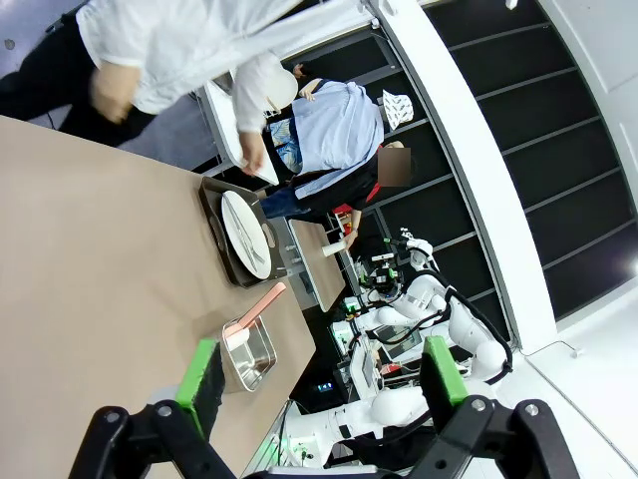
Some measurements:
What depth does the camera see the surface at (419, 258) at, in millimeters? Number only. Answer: 1240
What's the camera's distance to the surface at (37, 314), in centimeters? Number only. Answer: 30
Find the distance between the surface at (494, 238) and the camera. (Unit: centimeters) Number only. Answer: 388
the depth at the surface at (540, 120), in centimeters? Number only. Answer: 374
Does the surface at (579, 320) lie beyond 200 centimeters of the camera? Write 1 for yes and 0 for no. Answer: 1
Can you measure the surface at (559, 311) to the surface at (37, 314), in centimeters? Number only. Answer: 499
